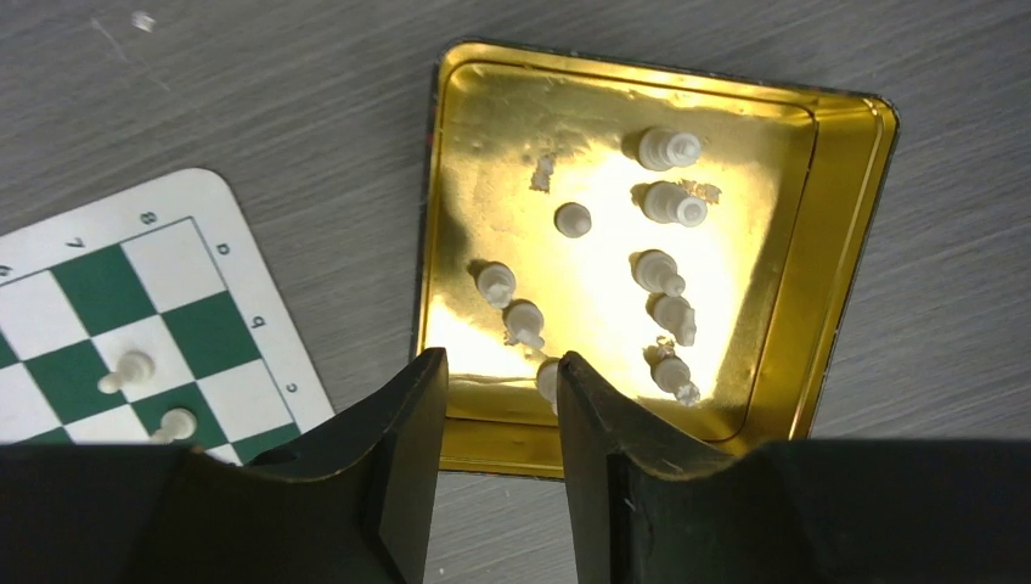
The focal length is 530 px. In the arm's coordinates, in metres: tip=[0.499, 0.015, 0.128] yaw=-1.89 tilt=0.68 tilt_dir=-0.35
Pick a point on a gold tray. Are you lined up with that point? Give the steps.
Gold tray: pixel (535, 108)
Where the gripper would land if lowered straight down: (496, 302)
Gap right in the picture ≈ 0.018 m
Gap up in the picture ≈ 0.084 m
Picture right, in the arm's axes = (cos(yaw), sin(yaw)) = (cos(-1.89), sin(-1.89)) = (-0.314, -0.949)
Picture up, in the arm's axes = (-sin(yaw), cos(yaw)) = (0.949, -0.314)
Move = gap right × picture right + gap up × picture up = 0.018 × (-0.314, -0.949) + 0.084 × (0.949, -0.314) = (0.074, -0.043) m
New position = tip + move = (0.499, 0.015) + (0.074, -0.043) = (0.573, -0.028) m
Distance to move = √(0.074² + (-0.043)²) = 0.086 m
Lined up (within 0.02 m)? 0.086 ≥ 0.02, so no
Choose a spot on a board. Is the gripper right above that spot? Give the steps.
Board: pixel (134, 274)
Where the gripper would land if lowered straight down: (496, 302)
Gap right in the picture ≈ -0.172 m
Gap up in the picture ≈ 0.011 m
Picture right, in the arm's axes = (cos(yaw), sin(yaw)) = (cos(-1.89), sin(-1.89)) = (-0.314, -0.949)
Picture up, in the arm's axes = (-sin(yaw), cos(yaw)) = (0.949, -0.314)
Move = gap right × picture right + gap up × picture up = -0.172 × (-0.314, -0.949) + 0.011 × (0.949, -0.314) = (0.064, 0.160) m
New position = tip + move = (0.499, 0.015) + (0.064, 0.160) = (0.563, 0.175) m
Distance to move = √(0.064² + 0.160²) = 0.172 m
Lined up (within 0.02 m)? 0.172 ≥ 0.02, so no
